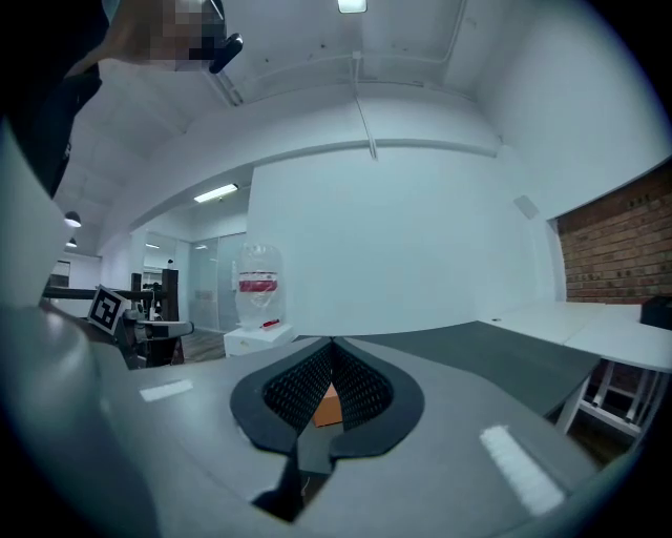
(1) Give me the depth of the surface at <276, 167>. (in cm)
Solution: About 108.6 cm.
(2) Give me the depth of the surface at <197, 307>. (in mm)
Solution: About 3004 mm from the camera.
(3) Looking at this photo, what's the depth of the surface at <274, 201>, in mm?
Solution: Around 1051 mm.
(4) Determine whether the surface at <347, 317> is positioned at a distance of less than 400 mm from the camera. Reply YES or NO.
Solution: NO.
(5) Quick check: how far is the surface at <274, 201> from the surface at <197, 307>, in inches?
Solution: About 148.1 in, straight-line.
